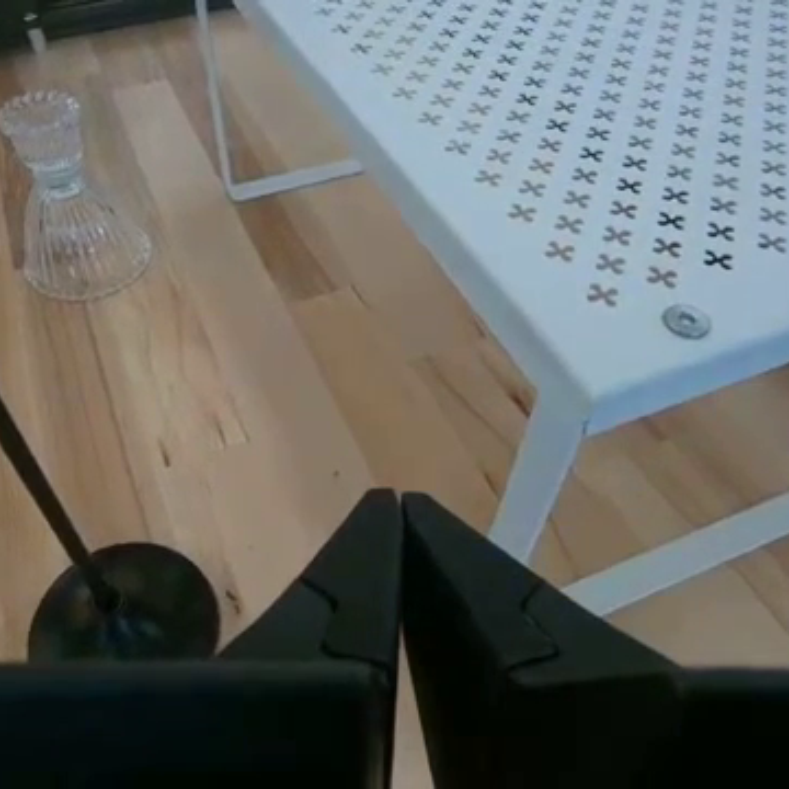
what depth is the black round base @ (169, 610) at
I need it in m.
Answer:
around 0.253 metres
